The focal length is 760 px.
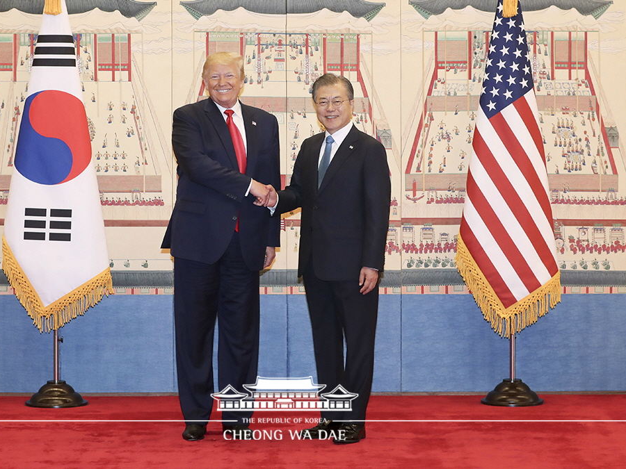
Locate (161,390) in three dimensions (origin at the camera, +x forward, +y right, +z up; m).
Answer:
(4.65, -0.94, -0.97)

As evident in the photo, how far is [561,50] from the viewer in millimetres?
4710

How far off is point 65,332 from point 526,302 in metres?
2.76

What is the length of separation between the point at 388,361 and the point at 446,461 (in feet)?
4.85

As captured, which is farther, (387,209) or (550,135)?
(550,135)

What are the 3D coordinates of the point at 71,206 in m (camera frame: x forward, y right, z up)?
(4.20, -1.36, 0.16)

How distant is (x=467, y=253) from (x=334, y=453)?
1627 millimetres

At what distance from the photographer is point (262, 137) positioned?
144 inches

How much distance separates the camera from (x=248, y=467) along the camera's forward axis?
3082 mm

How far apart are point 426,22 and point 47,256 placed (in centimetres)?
264

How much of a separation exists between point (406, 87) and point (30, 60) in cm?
231

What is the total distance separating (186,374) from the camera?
357cm

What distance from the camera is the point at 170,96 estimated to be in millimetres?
4608

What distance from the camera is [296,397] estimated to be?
3.95 metres

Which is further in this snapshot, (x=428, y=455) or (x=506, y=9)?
(x=506, y=9)

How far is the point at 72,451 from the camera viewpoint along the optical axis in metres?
3.31

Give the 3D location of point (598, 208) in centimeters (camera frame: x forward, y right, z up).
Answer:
(473, 176, 16)

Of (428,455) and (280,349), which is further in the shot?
(280,349)

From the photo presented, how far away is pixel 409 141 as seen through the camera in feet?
15.4

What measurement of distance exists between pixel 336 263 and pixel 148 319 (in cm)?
170

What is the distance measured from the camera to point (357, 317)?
3.46 m
